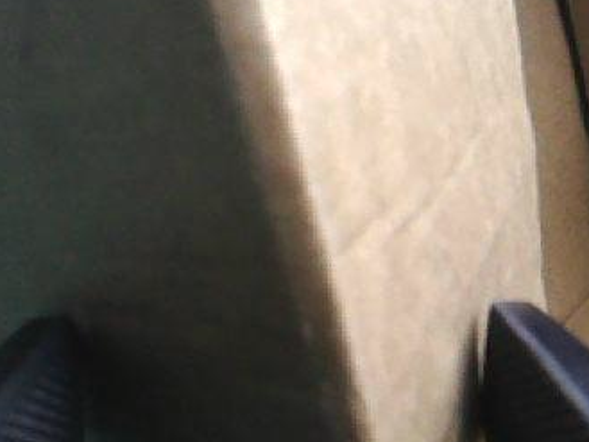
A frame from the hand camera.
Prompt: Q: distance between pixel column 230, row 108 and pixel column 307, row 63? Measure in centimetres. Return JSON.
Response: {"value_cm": 1.1}

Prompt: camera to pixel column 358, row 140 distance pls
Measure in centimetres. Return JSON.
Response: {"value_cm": 9.9}

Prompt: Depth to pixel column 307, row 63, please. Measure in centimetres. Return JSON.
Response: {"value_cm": 9.0}

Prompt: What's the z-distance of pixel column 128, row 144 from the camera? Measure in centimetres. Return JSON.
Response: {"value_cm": 9.6}

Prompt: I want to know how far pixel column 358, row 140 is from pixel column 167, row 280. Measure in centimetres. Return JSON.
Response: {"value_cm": 2.7}

